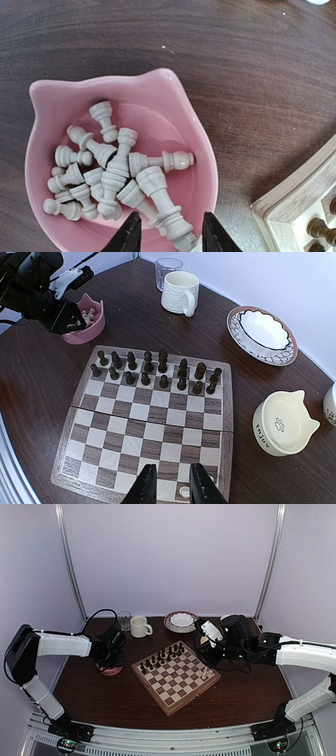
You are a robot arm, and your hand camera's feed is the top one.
the pink bowl at pixel (202, 152) up/down from approach axis (gripper frame) (inches): up by 1.0
required lateral move for the pink bowl at pixel (202, 152): right
distance from camera to the pink bowl at pixel (202, 152) (inches): 4.3
